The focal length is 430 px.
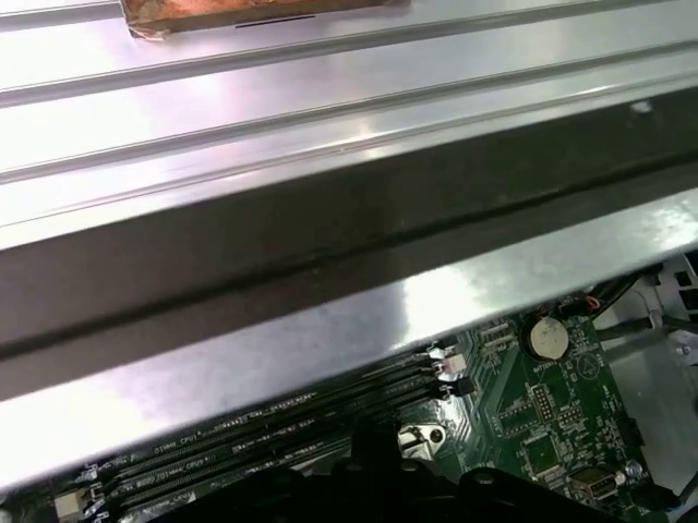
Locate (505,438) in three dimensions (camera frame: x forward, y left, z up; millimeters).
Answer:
(195, -72, -78)

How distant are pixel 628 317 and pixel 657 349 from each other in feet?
0.073

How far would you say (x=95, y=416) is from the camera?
1.37 inches

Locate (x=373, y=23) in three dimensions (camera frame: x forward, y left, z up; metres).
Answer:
(0.247, -0.015, 0.141)

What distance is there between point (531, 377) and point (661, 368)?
0.089 metres

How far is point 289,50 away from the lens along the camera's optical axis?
0.233 metres

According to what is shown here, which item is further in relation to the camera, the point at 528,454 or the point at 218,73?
the point at 218,73

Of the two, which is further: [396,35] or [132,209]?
[396,35]

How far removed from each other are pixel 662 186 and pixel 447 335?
0.105 feet

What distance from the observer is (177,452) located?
169 millimetres

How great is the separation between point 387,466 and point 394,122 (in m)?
0.182

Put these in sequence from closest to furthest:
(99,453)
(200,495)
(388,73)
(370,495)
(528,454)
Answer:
1. (99,453)
2. (370,495)
3. (200,495)
4. (528,454)
5. (388,73)

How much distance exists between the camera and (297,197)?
40mm

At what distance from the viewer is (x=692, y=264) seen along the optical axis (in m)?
0.225

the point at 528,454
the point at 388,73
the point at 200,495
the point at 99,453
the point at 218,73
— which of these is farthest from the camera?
the point at 388,73

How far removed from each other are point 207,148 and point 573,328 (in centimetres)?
20.1

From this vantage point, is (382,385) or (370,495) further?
(382,385)

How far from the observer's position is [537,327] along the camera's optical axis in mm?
202

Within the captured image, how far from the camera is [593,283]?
0.046 m

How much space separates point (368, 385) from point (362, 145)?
0.408 feet

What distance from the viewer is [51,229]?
7.49 inches

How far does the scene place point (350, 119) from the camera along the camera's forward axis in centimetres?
23.2

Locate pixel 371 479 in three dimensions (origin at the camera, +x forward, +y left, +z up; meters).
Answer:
(0.100, -0.006, -0.050)
